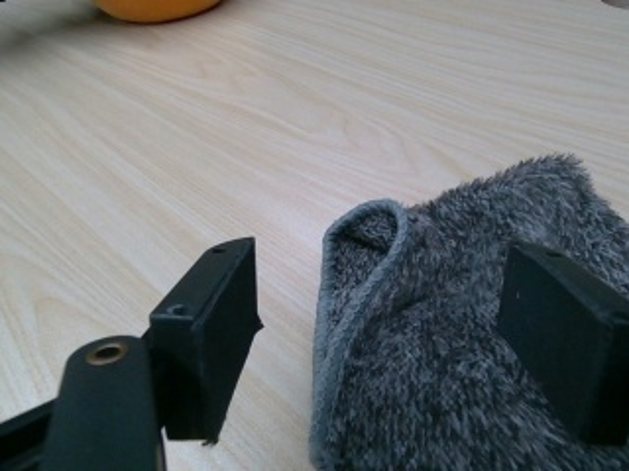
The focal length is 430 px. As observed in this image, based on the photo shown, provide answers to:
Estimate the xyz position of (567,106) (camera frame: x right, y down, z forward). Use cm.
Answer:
(14.9, -7.6, 24.3)

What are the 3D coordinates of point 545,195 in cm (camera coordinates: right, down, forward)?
(8.6, -1.5, 15.4)

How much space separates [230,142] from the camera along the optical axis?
0.26 metres

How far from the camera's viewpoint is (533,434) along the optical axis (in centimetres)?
10.7

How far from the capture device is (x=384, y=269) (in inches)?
5.66

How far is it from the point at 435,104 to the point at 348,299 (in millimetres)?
161

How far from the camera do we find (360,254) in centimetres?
16.3

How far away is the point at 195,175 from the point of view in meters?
0.24

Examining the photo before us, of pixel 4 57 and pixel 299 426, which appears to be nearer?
pixel 299 426

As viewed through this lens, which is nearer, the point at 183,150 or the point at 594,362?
the point at 594,362

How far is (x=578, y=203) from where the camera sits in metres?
0.16

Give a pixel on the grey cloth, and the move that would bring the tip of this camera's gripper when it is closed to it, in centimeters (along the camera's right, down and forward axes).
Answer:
(470, 373), offset (2.9, 3.3, 0.6)

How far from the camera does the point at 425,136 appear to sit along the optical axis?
0.24 meters

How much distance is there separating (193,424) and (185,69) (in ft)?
1.01

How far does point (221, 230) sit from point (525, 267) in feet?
0.49

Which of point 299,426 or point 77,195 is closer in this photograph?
point 299,426

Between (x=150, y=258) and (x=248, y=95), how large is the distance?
14.0 cm

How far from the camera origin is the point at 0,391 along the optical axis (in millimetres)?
166
